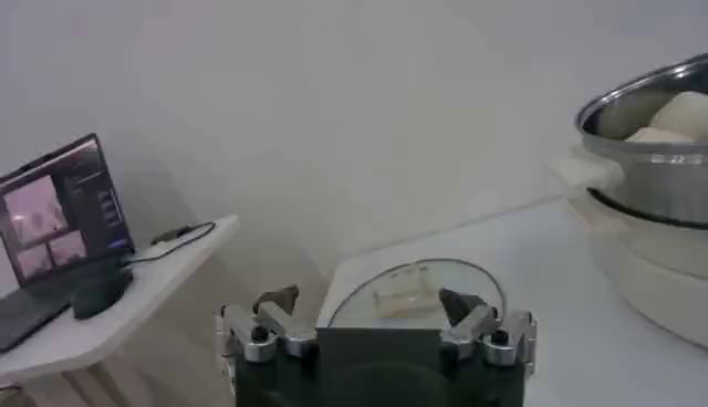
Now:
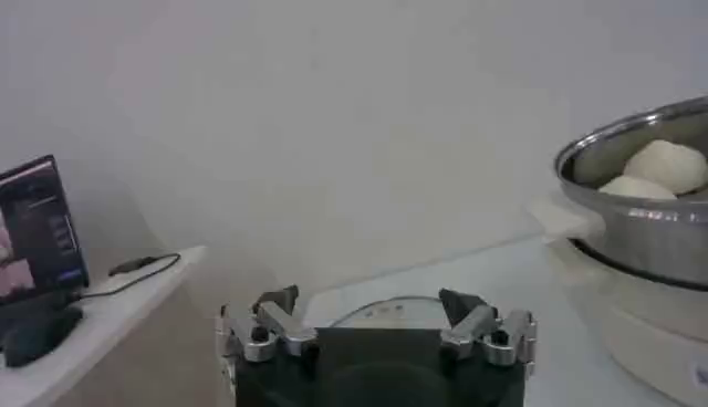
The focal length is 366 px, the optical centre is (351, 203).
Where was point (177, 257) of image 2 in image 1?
[212, 225]
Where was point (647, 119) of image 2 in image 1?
[675, 72]
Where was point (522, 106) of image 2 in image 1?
[546, 67]
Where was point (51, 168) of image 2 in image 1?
[95, 146]
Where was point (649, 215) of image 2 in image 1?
[672, 160]
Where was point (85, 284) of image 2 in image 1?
[132, 252]
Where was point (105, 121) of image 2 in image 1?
[139, 100]
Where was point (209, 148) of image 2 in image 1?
[237, 122]
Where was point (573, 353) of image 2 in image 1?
[594, 305]
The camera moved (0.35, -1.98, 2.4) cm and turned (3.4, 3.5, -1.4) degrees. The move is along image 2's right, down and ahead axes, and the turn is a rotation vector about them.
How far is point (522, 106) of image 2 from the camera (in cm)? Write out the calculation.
Same point in image 1: (546, 67)
Lens distortion: small
Corrected for the turn = (546, 67) rotated by (-3.4, -3.5, 1.4) degrees = (518, 99)
Shift in y = 99 − 106 = -7 px, too small to triangulate
Estimated depth ≈ 62.8 cm
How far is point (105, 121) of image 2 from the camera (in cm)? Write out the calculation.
Same point in image 1: (139, 100)
Lens distortion: small
Corrected for the turn = (139, 100) rotated by (-3.4, -3.5, 1.4) degrees = (114, 114)
Shift in x = 114 − 105 = 9 px, too small to triangulate
Estimated depth ≈ 74.4 cm
